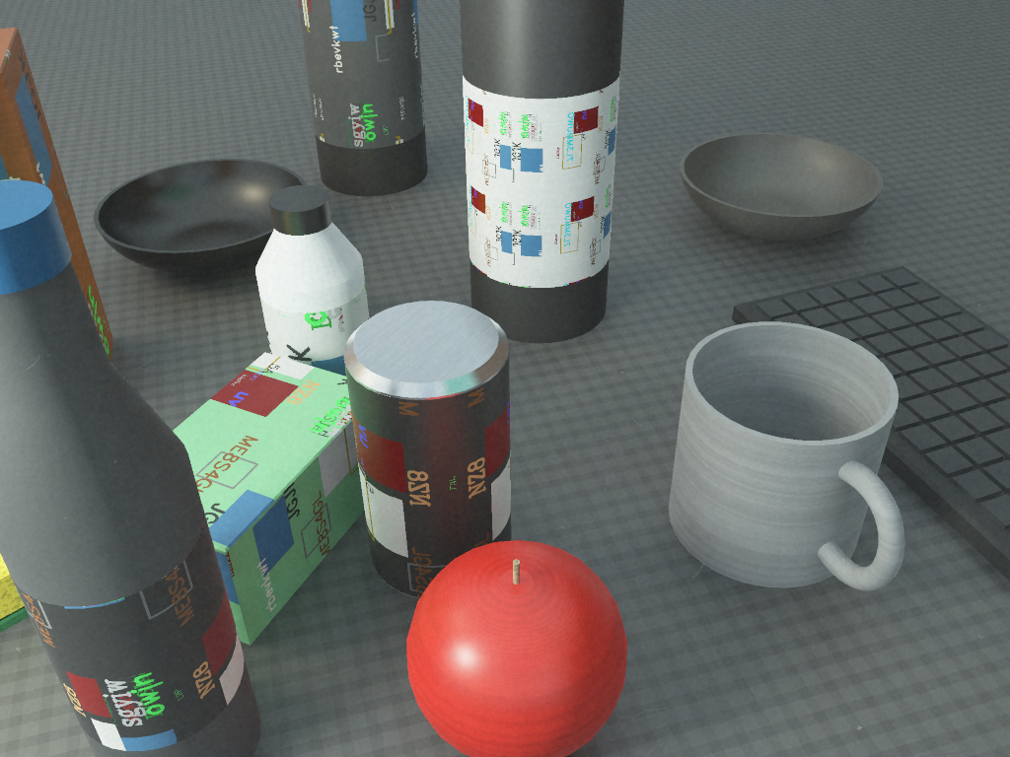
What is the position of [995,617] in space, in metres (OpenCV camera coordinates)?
(0.215, 0.105, 0.423)

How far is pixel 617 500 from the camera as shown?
48.5 cm

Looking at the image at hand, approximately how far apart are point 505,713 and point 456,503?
9.6 cm

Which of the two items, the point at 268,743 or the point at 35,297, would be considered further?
the point at 268,743

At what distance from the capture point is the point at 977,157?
0.810 metres

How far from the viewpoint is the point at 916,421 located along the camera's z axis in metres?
0.505

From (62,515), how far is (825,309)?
46.1cm

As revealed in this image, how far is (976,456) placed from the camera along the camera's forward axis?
482 millimetres

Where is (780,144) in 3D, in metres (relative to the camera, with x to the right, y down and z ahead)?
(0.216, -0.184, 0.758)

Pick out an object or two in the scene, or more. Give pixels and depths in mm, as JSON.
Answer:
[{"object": "can", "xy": [430, 437], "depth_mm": 373}]

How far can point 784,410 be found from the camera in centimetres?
48.5

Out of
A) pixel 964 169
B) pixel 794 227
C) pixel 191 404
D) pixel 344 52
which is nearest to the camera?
pixel 191 404

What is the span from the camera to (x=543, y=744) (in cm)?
33.3

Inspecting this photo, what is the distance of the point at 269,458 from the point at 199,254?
0.809 ft

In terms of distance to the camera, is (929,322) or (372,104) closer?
(929,322)

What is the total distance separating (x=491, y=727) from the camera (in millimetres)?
329

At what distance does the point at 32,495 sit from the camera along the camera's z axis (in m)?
0.268

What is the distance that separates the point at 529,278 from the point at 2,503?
0.348 meters
